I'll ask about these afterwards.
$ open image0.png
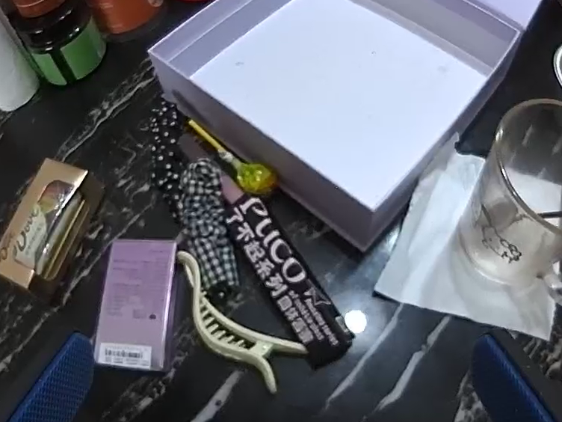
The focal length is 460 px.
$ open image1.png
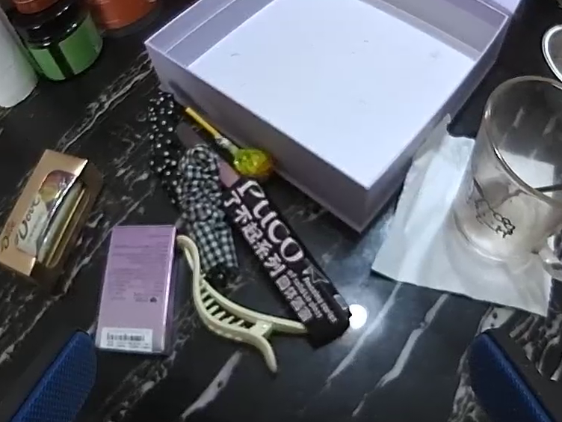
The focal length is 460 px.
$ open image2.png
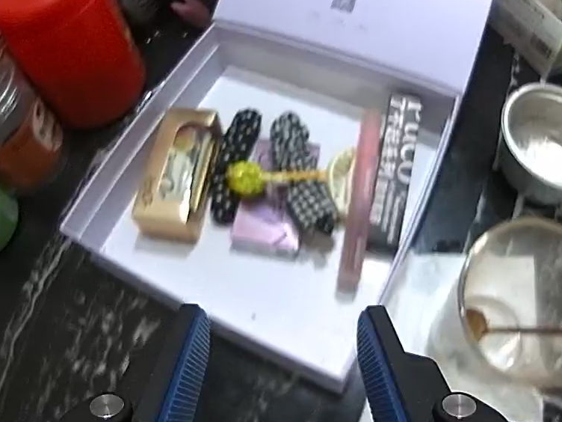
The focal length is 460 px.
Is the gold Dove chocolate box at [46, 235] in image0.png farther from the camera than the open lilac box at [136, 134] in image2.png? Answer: nope
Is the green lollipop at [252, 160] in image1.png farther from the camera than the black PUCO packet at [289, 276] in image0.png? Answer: yep
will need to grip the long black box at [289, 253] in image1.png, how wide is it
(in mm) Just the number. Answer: 30
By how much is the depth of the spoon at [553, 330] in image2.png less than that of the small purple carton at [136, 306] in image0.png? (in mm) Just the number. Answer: 79
